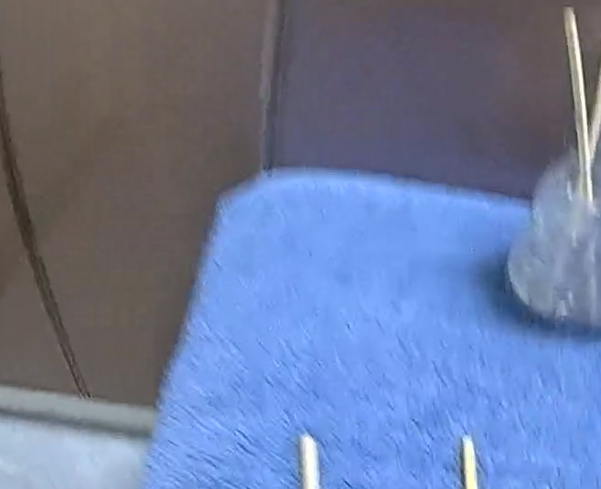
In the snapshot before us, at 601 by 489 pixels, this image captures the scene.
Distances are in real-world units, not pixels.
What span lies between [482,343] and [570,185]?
4.18 inches

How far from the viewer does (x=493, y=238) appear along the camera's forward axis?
0.394 m

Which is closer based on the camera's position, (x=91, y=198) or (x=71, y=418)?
(x=91, y=198)

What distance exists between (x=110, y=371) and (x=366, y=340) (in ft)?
1.507

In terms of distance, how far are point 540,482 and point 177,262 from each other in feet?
1.292

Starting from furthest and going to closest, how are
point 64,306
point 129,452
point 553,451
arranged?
point 129,452 > point 64,306 > point 553,451

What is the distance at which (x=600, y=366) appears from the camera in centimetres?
30.1

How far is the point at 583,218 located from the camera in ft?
0.917

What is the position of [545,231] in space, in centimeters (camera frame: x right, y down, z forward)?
(13.9, -1.2, 30.1)

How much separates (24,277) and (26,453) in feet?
1.066

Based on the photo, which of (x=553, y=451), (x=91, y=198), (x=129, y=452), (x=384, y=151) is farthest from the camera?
(x=129, y=452)

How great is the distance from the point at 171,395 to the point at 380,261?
0.161 metres

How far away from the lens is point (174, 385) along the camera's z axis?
0.935ft

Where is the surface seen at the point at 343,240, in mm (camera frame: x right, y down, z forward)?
(29, -3, 382)

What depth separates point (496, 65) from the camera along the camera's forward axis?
1.241ft

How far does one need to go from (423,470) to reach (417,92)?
273 millimetres

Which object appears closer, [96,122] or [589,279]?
[589,279]

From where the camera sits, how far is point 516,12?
350 millimetres

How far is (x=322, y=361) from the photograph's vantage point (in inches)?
11.78

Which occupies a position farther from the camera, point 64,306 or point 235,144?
point 64,306

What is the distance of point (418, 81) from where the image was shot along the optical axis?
15.65 inches

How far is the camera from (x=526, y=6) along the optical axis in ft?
1.136

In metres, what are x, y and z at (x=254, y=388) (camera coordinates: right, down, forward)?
(-0.025, 0.073, 0.283)
